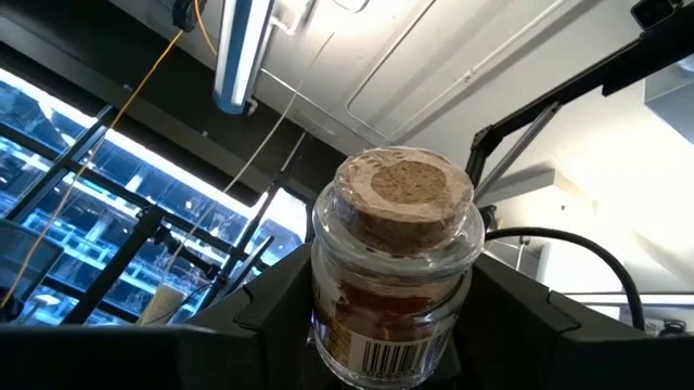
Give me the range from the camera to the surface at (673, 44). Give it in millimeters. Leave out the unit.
516
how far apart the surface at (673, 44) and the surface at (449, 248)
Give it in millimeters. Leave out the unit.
679
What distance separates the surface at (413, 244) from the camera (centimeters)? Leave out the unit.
7.3
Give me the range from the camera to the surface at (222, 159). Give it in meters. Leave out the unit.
3.055
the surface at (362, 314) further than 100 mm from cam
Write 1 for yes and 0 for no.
0
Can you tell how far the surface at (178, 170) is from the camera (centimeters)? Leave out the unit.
301.2
